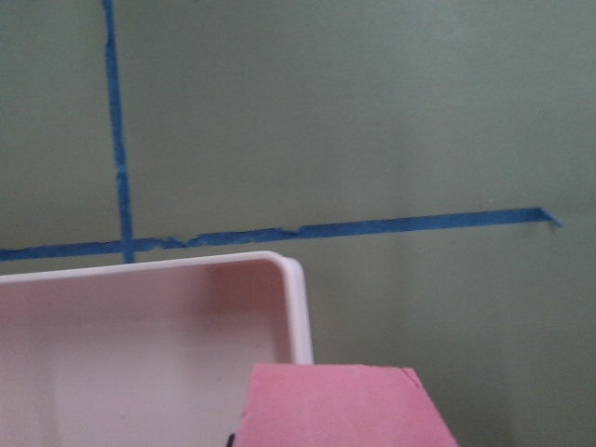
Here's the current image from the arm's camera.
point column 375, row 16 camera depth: 320 millimeters
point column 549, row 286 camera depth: 300 millimeters
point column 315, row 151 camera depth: 324 millimeters
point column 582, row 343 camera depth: 296 millimeters
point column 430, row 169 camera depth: 312 millimeters
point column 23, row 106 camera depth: 359 millimeters
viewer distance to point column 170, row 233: 339 millimeters
